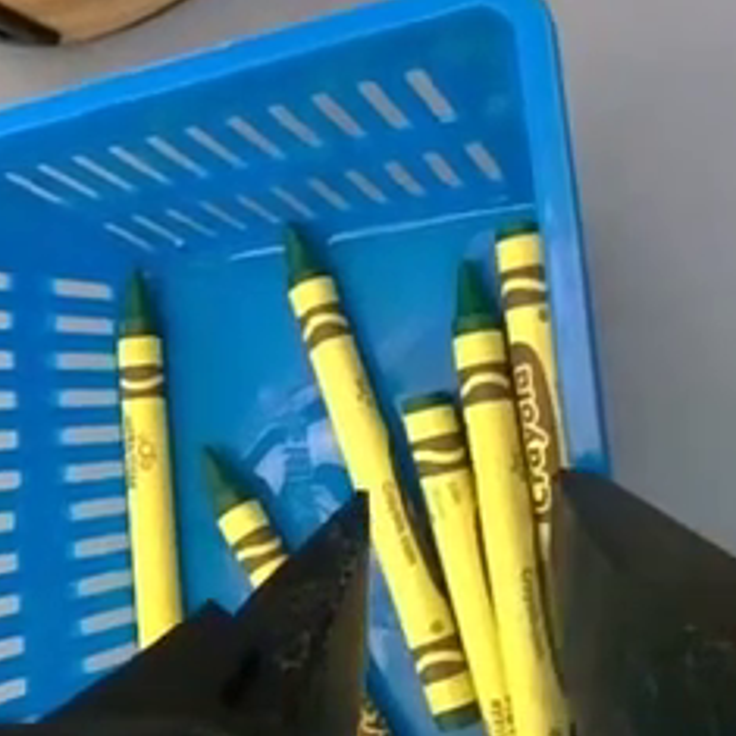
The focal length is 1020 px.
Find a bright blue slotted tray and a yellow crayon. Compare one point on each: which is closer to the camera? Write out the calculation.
Bright blue slotted tray: at (364, 126), depth: about 15.1 cm
Yellow crayon: at (314, 292), depth: about 18.2 cm
Comparison: 15.1 < 18.2
Closer to the camera: bright blue slotted tray
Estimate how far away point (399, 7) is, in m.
0.125
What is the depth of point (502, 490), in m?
0.162
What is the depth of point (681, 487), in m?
0.164
